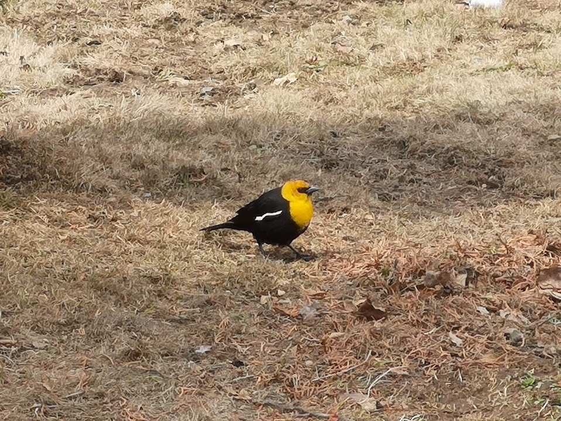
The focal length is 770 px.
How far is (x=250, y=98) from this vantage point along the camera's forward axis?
28.9ft

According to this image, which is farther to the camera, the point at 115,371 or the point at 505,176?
the point at 505,176

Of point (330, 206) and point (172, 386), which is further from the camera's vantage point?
point (330, 206)

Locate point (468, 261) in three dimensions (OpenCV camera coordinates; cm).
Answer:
(123, 33, 503)

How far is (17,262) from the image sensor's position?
200 inches

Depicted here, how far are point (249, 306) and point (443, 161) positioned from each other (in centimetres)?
330

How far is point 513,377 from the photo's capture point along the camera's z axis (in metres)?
3.93

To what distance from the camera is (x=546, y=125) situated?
795 cm

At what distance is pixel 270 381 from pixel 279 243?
165 centimetres

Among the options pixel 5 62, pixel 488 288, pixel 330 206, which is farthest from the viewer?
pixel 5 62

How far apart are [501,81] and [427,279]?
4.90m

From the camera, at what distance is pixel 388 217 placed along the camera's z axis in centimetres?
625

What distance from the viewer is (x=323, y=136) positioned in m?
7.78

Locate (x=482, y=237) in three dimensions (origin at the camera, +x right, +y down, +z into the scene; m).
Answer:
(1.50, 0.20, 5.69)

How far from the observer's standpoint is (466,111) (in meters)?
8.21

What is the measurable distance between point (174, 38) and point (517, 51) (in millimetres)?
4508

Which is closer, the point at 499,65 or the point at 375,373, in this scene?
the point at 375,373

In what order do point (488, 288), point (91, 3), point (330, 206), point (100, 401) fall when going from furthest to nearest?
point (91, 3), point (330, 206), point (488, 288), point (100, 401)

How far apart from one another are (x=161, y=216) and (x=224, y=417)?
8.62 feet

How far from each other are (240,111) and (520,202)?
128 inches

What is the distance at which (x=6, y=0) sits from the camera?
36.0 feet

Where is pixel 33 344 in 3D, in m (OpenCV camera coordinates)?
(-1.37, 0.74, 4.23)

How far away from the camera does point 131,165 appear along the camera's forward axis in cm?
689
